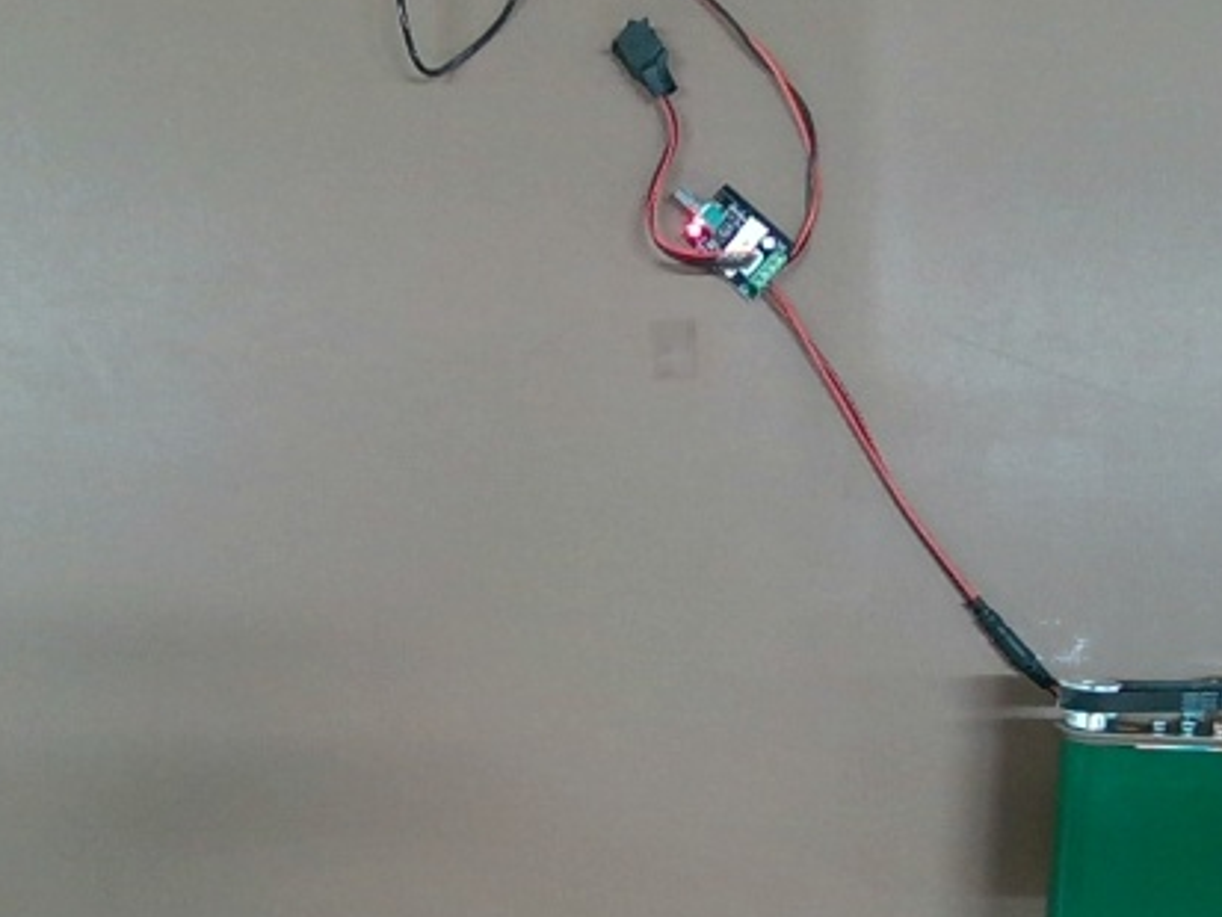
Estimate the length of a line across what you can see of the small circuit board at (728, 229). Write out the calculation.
Real size ≈ 5.0 cm
Opposite edges: (702, 203), (773, 274)
Size in the image = √((773 − 702)² + (274 − 203)²) = 100 px
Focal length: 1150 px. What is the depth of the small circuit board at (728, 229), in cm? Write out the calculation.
Distance from the camera = focal length × real size / size in the image = 1150 × 5.0 / 100 = 57.5 cm
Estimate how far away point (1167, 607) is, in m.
0.590
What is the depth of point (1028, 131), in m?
0.572
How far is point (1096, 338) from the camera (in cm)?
58.0
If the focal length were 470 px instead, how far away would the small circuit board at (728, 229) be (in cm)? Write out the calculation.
Distance from the camera = focal length × real size / size in the image = 470 × 5.0 / 100 = 23.5 cm
